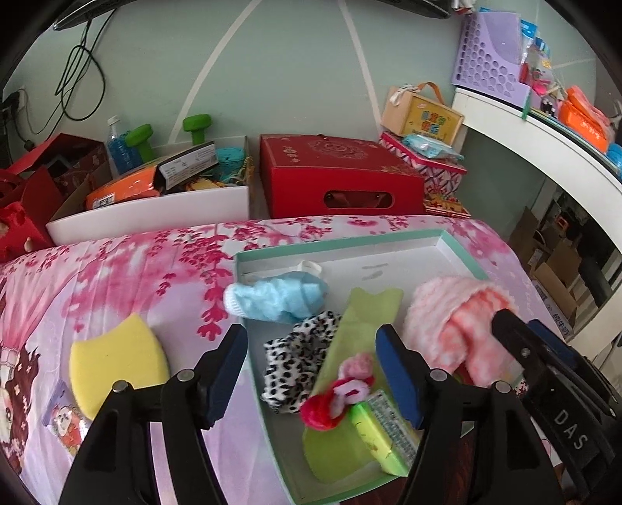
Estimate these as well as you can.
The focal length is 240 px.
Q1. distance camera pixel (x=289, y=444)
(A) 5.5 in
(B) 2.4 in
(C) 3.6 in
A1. (A)

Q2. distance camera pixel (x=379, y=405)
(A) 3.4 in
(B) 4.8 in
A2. (B)

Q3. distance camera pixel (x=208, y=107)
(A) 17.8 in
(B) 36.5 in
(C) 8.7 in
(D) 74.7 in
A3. (A)

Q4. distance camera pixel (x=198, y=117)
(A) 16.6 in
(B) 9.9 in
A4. (A)

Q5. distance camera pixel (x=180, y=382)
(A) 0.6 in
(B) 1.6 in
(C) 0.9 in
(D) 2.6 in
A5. (D)

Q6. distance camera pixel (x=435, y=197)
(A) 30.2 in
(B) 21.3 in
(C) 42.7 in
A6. (B)

